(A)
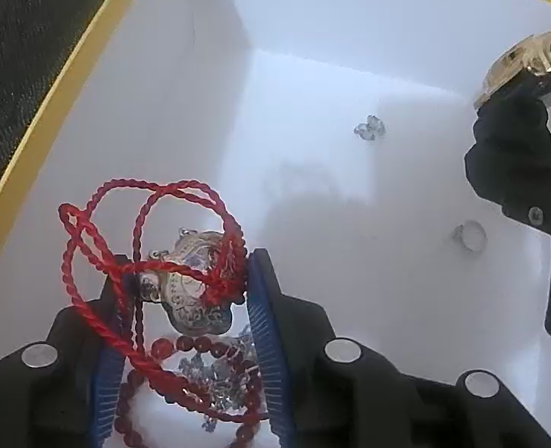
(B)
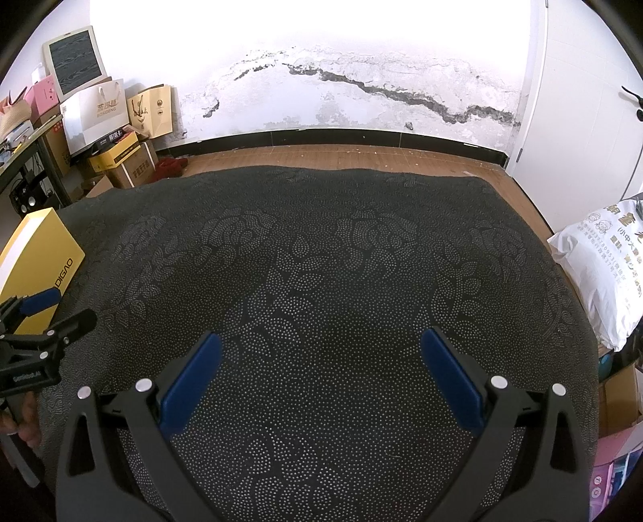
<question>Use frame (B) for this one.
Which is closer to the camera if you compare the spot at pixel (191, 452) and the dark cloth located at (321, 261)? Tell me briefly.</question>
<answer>It looks like the spot at pixel (191, 452) is nearer.</answer>
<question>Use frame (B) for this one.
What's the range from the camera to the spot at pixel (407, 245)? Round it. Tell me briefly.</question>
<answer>About 25 cm.</answer>
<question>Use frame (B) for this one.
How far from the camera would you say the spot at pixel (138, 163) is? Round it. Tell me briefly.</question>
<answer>108 cm or so.</answer>
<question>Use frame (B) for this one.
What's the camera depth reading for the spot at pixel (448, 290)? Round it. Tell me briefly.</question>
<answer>Estimated at 21 cm.</answer>
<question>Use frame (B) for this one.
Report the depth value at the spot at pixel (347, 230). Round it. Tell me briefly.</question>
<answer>27 cm, roughly.</answer>
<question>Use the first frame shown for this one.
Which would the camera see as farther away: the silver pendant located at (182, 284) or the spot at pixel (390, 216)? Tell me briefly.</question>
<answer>My answer is the spot at pixel (390, 216).</answer>
